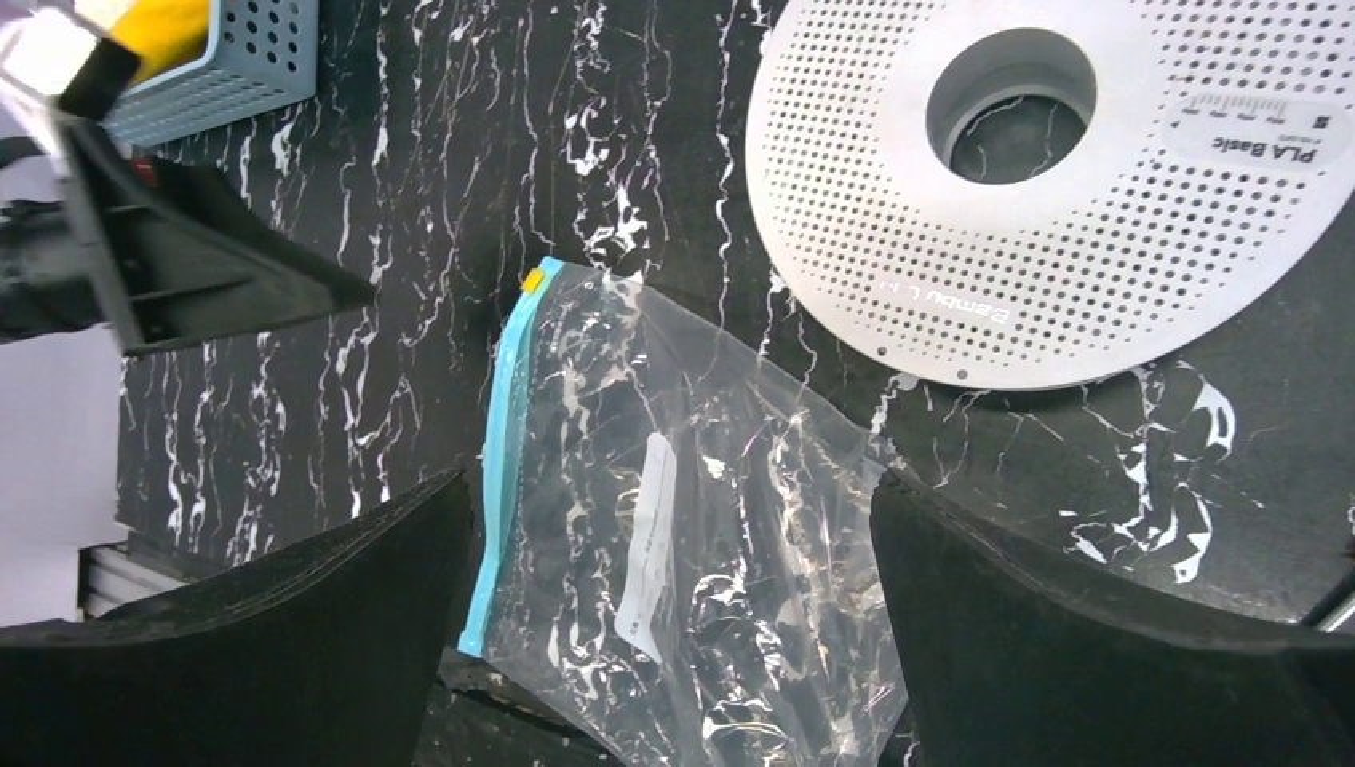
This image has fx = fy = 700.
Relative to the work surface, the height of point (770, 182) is 6.6 cm.
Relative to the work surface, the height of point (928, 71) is 6.5 cm.
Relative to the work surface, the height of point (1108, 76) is 6.5 cm.
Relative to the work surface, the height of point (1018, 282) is 6.6 cm.
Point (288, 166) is 0.0 cm above the work surface.
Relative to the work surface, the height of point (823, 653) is 0.0 cm.
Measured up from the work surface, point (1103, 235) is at 6.7 cm.
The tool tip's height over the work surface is 20.2 cm.
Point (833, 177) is 6.6 cm above the work surface.
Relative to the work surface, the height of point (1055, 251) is 6.6 cm.
